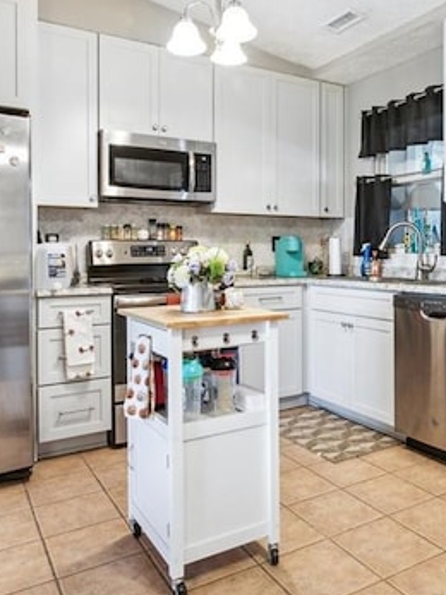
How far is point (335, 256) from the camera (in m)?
4.668
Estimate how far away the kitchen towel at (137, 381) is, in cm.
199.7
